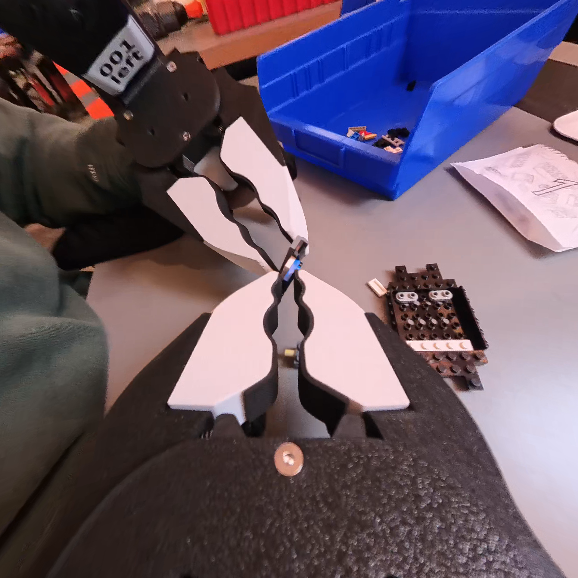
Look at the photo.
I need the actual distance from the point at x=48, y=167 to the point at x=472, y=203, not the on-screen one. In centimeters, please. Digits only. 42.7
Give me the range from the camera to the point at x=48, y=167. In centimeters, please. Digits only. 24.8
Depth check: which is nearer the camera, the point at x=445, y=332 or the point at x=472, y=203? point at x=445, y=332
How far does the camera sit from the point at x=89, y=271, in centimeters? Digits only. 29.2
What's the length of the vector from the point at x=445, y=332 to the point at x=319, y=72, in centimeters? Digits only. 35.8
